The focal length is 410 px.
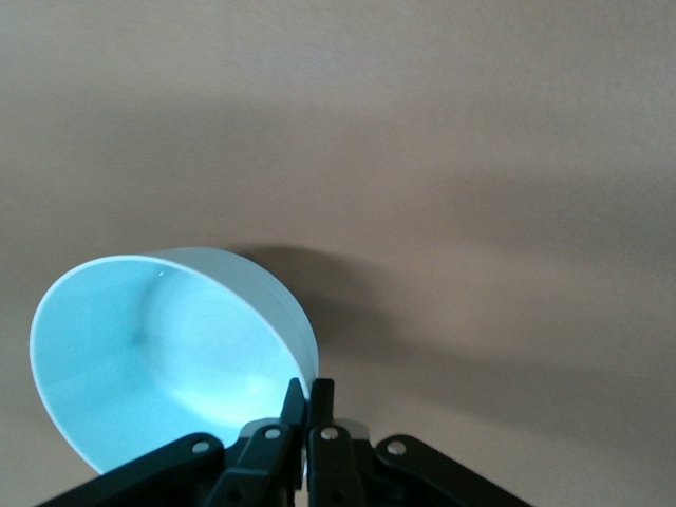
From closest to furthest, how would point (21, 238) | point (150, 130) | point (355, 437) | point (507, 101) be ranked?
point (355, 437) → point (507, 101) → point (150, 130) → point (21, 238)

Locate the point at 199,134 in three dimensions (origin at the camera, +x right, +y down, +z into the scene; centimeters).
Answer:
(-6.6, -5.6, 18.9)

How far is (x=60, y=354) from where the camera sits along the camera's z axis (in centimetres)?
16.3

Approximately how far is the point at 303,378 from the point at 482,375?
0.10 m

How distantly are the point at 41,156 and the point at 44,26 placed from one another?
0.07 meters

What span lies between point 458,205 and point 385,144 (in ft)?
0.13

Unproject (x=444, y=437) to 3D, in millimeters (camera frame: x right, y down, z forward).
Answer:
(54, 95, 210)

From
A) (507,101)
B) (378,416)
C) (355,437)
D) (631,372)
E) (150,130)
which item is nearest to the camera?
(355,437)

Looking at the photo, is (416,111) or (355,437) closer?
(355,437)

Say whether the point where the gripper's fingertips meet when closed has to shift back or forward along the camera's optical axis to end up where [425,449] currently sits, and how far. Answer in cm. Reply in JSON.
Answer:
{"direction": "back", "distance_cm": 5.4}

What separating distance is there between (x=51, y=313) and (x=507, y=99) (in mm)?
189

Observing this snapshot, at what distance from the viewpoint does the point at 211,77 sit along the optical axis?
0.585 feet

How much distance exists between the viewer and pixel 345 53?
0.524 ft

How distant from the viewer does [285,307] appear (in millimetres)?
156

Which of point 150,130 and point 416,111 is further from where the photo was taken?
point 150,130

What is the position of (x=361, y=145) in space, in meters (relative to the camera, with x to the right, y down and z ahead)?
(0.009, -0.046, 0.171)

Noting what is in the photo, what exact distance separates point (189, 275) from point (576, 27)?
0.18 m

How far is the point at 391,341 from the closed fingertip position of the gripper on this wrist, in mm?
53

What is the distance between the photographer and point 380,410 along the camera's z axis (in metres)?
0.21

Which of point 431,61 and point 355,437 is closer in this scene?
point 355,437

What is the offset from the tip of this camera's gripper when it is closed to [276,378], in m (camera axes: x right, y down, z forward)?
(-0.019, -0.002, 0.028)

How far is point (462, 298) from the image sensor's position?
0.596ft

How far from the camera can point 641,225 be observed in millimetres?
152

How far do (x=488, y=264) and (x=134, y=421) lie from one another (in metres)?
0.17

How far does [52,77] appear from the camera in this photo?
20.1 cm

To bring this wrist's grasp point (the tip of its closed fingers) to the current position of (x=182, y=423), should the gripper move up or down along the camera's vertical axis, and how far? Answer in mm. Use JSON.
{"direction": "down", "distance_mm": 19}

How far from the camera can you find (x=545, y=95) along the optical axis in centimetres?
14.6
